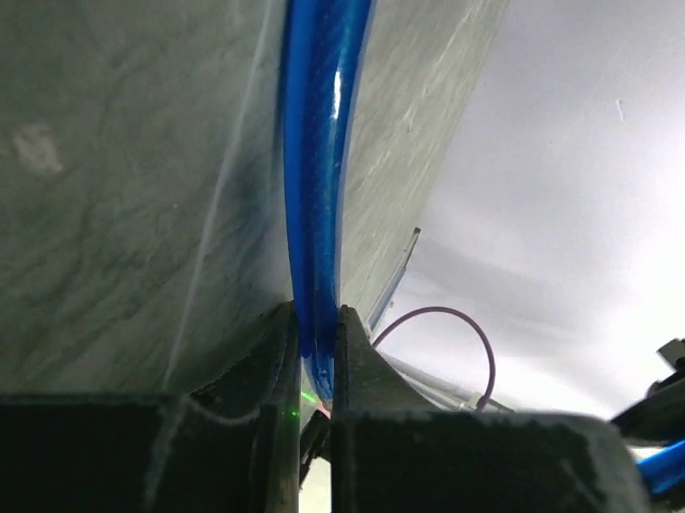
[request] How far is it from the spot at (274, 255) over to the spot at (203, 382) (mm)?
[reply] around 35 mm
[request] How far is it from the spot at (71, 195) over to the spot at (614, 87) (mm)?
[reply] around 515 mm
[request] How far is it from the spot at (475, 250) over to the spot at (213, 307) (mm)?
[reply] around 560 mm
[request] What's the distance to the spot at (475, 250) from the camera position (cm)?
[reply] around 61.7 cm
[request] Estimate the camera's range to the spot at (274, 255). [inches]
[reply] around 4.6 in
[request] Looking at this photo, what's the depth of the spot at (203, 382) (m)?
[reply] around 0.110 m
